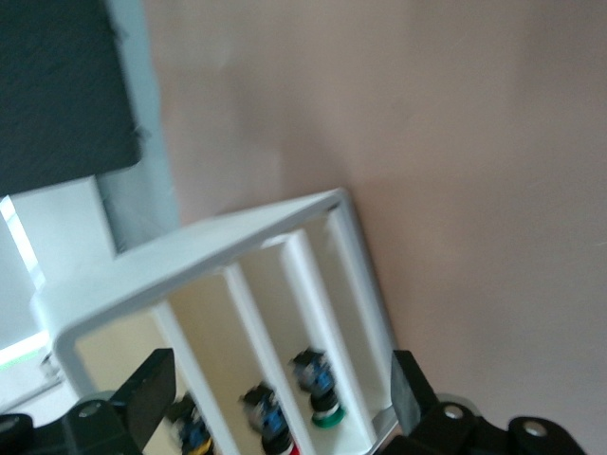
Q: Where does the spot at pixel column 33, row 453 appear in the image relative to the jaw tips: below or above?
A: Below
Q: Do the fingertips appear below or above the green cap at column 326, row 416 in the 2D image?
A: Above
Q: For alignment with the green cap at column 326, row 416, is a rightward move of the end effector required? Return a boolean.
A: True
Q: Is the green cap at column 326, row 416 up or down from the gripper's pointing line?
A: Down
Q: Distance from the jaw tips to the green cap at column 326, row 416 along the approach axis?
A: 21.2 cm
